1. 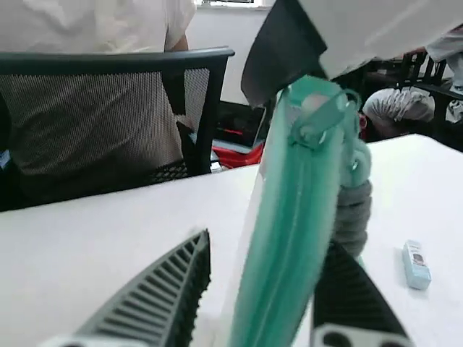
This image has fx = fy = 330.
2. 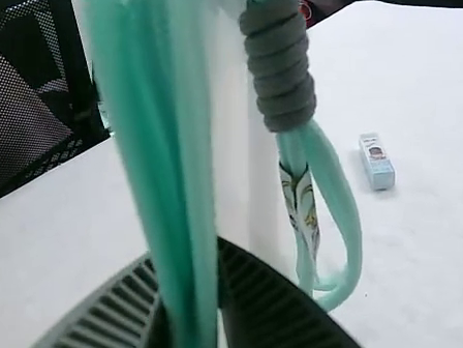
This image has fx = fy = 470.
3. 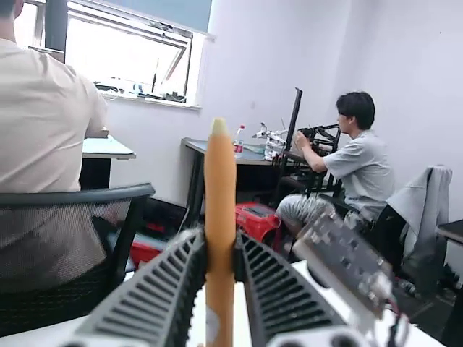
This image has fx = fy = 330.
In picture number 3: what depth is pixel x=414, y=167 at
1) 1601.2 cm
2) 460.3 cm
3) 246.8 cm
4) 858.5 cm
3)
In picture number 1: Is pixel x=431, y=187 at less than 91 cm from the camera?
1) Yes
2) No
1)
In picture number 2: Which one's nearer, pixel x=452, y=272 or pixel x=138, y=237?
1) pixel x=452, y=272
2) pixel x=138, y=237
1)
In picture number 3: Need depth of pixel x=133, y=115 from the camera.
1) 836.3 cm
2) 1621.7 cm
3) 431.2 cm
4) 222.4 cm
4)
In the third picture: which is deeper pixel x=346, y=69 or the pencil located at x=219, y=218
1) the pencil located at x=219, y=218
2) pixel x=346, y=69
2)
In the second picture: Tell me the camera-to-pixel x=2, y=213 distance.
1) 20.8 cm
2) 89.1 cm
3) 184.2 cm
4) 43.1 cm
4)
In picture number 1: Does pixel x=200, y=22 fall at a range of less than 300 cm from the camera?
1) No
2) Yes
2)
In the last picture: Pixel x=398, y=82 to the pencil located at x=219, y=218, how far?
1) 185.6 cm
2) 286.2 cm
2)
